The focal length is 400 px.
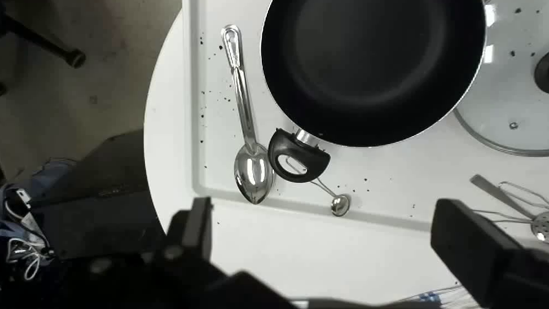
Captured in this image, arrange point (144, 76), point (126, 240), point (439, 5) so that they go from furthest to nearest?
point (144, 76) → point (126, 240) → point (439, 5)

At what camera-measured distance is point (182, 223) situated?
132mm

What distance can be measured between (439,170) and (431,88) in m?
0.151

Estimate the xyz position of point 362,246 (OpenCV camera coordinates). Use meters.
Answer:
(0.154, 0.162, 0.719)

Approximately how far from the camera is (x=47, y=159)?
2116 millimetres

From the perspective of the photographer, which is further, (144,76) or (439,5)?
(144,76)

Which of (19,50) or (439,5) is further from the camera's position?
(19,50)

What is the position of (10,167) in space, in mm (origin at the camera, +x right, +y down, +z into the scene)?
(-1503, 71, 2193)

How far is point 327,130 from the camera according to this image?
559 millimetres

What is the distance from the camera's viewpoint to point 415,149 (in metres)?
0.632

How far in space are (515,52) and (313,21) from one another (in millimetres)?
265

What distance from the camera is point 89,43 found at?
179.2 centimetres

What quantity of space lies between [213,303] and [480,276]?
0.093 meters

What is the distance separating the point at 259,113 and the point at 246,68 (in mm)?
73

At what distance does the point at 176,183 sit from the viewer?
0.736 metres

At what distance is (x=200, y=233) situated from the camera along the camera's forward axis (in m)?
0.125

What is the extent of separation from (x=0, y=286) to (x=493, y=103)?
1840 millimetres

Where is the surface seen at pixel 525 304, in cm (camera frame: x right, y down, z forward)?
(5.5, 3.3, 9.3)

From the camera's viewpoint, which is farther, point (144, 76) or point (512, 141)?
point (144, 76)

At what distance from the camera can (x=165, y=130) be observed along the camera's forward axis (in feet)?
2.287

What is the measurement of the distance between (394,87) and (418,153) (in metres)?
0.117

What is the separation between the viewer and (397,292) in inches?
29.64

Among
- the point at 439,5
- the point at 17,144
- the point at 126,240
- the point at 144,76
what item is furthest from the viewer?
the point at 17,144
